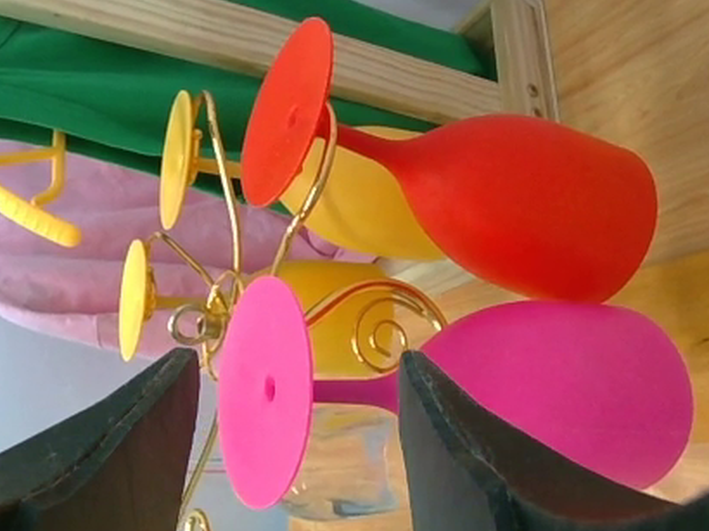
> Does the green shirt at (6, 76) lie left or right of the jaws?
left
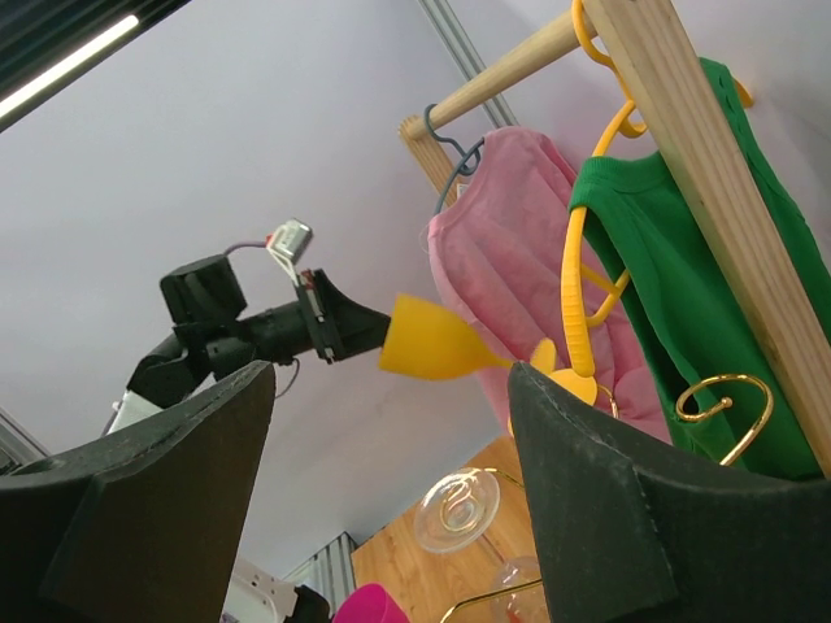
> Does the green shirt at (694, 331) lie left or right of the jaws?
right
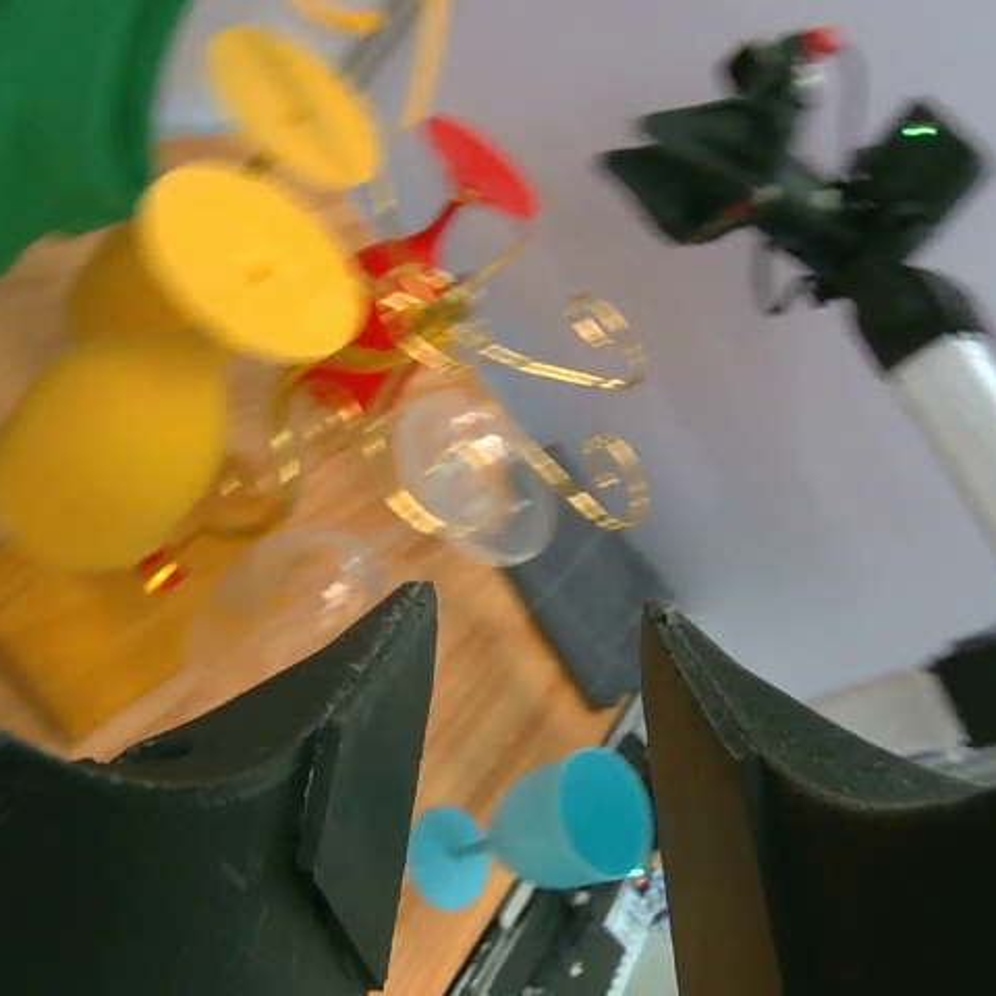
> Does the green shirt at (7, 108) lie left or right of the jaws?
left
